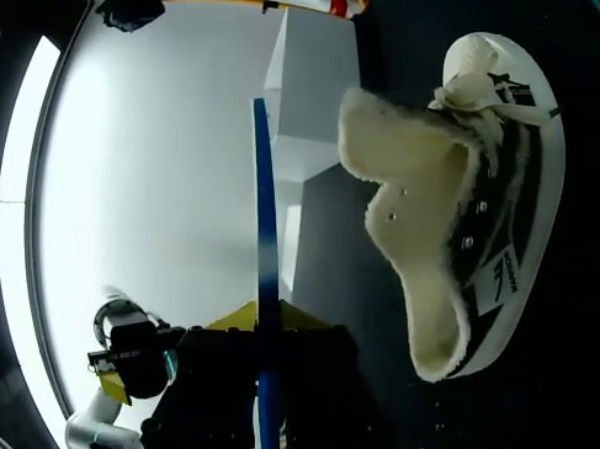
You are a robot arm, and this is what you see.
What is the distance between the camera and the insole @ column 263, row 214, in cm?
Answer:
11.1 cm.
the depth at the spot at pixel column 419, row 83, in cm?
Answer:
25.0 cm.
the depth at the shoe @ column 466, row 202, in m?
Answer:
0.103 m.
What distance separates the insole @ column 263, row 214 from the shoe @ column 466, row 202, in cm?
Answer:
9.4 cm.
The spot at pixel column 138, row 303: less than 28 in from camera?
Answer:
No.
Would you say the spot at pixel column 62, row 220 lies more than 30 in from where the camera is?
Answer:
Yes.
